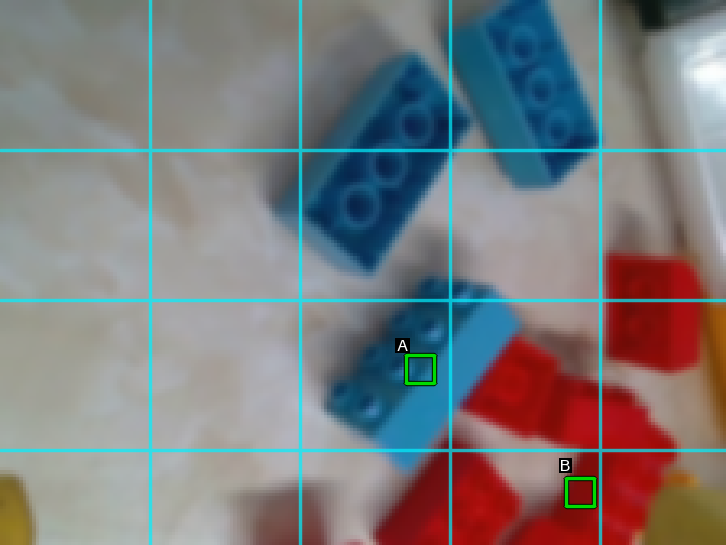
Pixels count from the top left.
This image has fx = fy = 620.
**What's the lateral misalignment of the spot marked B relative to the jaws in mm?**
For the fingers to line up with the spot marked B, the hand should shift 105 mm right.

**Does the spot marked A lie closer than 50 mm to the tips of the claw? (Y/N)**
N.

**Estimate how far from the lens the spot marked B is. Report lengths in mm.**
The depth of the spot marked B is 266 mm.

